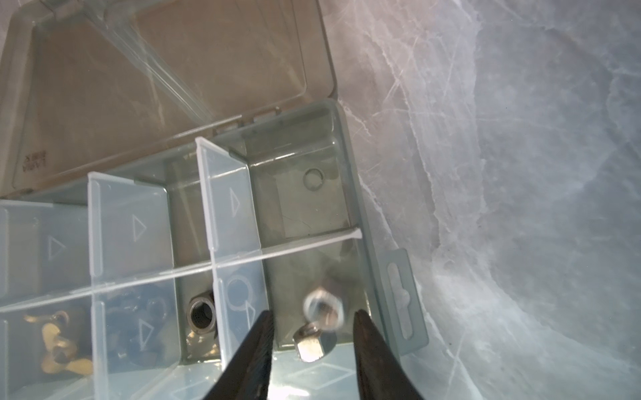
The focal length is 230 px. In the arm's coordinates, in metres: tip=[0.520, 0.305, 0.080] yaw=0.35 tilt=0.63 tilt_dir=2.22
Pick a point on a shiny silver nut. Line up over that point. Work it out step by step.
Shiny silver nut: at (314, 342)
Going straight down, the gripper lands at: (329, 286)
Offset right in the image: about -0.006 m
Offset up in the image: about -0.022 m
Image right, in the arm's axes = (cos(yaw), sin(yaw)) = (cos(0.35), sin(0.35)) = (0.939, 0.343)
Image up, in the arm's axes = (-sin(yaw), cos(yaw)) = (-0.343, 0.939)
Move = offset right * image right + offset up * image up = -0.006 * (0.939, 0.343) + (-0.022) * (-0.343, 0.939) = (0.002, -0.023) m
Target = tip + move = (0.520, 0.305) + (0.002, -0.023) = (0.522, 0.282) m
Distance to move = sqrt(0.002^2 + (-0.023)^2) = 0.023 m
Lined up before the move (within 0.02 m)? 0.023 >= 0.02, so no
